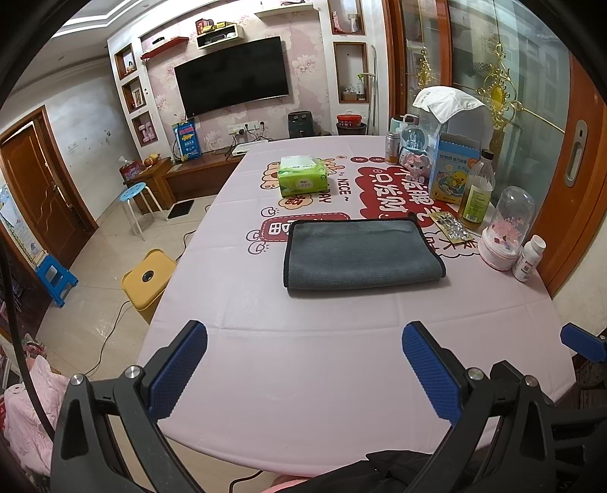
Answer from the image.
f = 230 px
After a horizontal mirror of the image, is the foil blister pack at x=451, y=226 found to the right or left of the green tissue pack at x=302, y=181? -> left
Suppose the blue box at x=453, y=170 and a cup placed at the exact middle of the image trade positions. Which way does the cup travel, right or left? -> right
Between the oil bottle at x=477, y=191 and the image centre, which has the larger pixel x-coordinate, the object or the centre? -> the object
